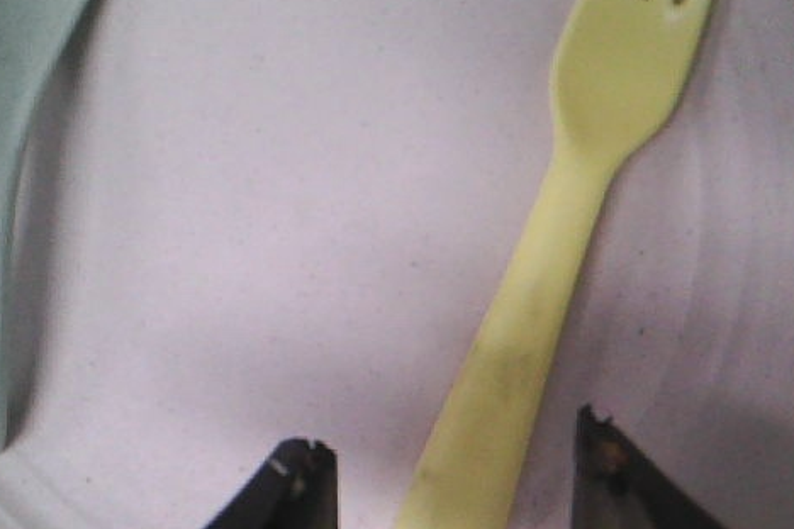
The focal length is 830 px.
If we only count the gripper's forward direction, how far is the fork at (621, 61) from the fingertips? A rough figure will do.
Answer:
Around 7 cm.
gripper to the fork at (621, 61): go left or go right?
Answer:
Right.
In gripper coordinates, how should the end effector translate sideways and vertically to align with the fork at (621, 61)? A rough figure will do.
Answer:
Right: 3 cm / up: 5 cm.
